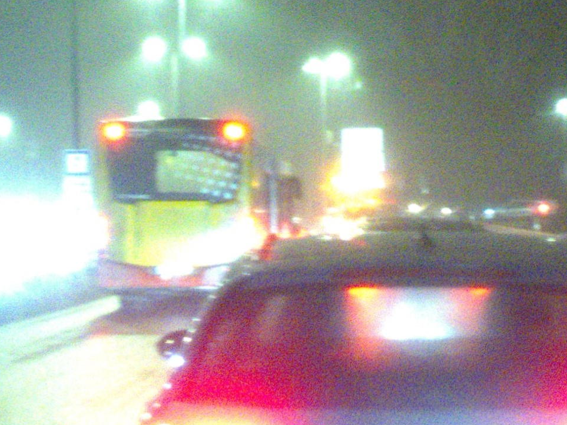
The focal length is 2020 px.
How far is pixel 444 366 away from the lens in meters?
5.17

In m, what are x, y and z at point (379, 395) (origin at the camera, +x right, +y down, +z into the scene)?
(0.24, 0.46, 5.08)

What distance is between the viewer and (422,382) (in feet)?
16.9

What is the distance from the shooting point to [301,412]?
17.0 ft

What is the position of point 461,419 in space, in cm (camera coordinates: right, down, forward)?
(45, 53, 512)

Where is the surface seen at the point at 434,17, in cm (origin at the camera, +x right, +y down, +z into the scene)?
(39, -50, 519)

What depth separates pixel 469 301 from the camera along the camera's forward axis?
17.7ft

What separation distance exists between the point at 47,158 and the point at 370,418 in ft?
133

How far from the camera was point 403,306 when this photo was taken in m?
5.32

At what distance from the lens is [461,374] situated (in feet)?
17.0

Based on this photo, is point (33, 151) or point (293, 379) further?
point (33, 151)

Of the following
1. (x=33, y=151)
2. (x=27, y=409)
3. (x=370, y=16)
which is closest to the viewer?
(x=370, y=16)

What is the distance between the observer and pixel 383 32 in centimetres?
514

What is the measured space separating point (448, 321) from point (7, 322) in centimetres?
2391

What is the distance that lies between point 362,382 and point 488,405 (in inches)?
12.7

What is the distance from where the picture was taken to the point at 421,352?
5.14m

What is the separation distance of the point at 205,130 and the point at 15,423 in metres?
16.8

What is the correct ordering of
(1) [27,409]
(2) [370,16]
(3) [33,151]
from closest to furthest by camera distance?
(2) [370,16], (1) [27,409], (3) [33,151]

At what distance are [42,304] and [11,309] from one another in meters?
2.15

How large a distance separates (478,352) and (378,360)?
30 centimetres

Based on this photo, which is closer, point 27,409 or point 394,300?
point 394,300

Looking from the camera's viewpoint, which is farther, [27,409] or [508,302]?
[27,409]

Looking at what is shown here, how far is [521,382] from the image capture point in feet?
16.7
